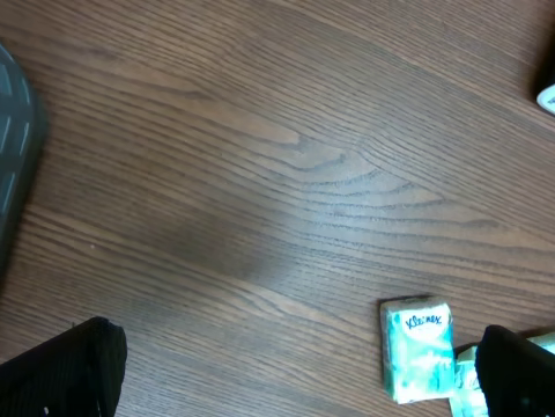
Input: Estimate the true distance between the surface at x=150, y=324 and the surface at x=168, y=39. In cm, please. Format: JSON
Output: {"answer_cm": 21.4}
Input: depth of the surface at x=124, y=324
In cm, please. Format: JSON
Output: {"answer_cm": 28.9}
Input: What's the depth of the surface at x=150, y=324 in this frame in cm? Format: JSON
Output: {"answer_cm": 29.1}
